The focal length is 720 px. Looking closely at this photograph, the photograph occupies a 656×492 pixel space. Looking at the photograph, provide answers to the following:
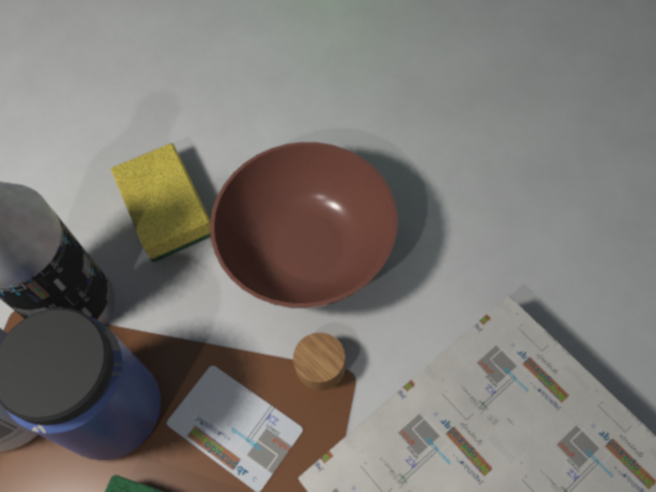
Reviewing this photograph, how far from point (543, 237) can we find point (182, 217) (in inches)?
11.43

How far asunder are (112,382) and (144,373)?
59 millimetres

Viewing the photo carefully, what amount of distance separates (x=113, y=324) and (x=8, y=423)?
0.356 ft

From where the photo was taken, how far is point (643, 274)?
22.02 inches

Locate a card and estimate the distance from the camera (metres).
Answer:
(235, 427), 0.520 metres

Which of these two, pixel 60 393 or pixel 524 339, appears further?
pixel 524 339

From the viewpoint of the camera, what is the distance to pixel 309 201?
0.595 m

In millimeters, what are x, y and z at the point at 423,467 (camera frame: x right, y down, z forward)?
(64, 147, 475)

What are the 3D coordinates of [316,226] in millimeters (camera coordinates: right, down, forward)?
(-10, -16, 588)

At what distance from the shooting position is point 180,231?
0.566 meters

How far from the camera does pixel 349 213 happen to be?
58.5 centimetres

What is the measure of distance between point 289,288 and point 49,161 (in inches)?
9.87

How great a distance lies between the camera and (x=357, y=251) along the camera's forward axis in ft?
1.876

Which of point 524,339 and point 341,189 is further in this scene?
point 341,189

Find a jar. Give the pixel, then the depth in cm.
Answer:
[75, 384], 41.9 cm

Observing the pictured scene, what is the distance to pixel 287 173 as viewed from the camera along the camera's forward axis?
58.5cm

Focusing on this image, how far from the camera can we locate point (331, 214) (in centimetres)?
59.1

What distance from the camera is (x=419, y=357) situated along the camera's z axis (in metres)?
0.538

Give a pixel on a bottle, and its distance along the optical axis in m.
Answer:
(16, 243), 0.435 m

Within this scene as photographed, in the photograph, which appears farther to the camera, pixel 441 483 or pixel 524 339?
pixel 524 339

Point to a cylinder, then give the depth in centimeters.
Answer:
(319, 361), 51.7 centimeters
